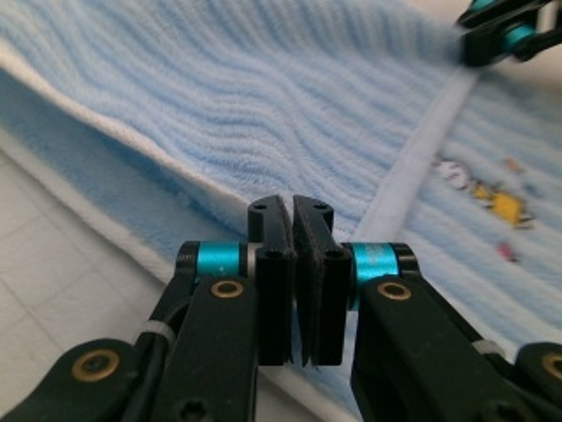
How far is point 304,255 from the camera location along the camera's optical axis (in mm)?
83

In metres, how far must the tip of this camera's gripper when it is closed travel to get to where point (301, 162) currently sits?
0.054

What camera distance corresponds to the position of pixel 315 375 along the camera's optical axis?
0.103 m

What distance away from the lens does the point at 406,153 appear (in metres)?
0.187

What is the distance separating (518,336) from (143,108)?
16.9 centimetres

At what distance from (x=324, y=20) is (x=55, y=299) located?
193 mm

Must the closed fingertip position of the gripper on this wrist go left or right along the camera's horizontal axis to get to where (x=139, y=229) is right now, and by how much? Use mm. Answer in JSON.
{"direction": "left", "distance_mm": 46}

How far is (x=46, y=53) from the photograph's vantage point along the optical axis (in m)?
0.140

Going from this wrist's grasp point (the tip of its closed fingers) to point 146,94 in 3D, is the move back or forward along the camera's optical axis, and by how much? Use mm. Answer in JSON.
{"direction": "forward", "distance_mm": 40}

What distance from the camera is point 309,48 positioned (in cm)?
21.0

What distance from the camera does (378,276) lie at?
0.249ft

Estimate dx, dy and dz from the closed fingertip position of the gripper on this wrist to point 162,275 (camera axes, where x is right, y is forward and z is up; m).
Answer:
(-0.036, 0.000, -0.012)

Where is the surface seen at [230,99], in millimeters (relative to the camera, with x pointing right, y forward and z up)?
(-22, 166, 49)

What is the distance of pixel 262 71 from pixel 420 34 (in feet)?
0.376

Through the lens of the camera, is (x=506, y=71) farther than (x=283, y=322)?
Yes

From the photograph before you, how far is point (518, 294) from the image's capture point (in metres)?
0.162

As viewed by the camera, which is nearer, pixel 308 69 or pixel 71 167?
pixel 71 167

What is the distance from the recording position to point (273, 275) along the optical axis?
76 mm

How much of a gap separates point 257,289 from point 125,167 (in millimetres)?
79

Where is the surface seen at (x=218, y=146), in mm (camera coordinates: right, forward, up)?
(-25, 150, 25)

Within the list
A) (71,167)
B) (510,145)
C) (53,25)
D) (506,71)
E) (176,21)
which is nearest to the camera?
(71,167)

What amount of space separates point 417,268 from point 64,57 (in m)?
0.150

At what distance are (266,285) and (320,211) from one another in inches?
0.98

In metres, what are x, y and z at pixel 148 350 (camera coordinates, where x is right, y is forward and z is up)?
(-0.021, 0.059, -0.022)

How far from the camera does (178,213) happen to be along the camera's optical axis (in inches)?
4.65

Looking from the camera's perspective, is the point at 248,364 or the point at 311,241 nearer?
the point at 248,364

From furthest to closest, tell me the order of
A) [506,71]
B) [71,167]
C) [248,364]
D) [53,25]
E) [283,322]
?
[506,71], [53,25], [71,167], [283,322], [248,364]
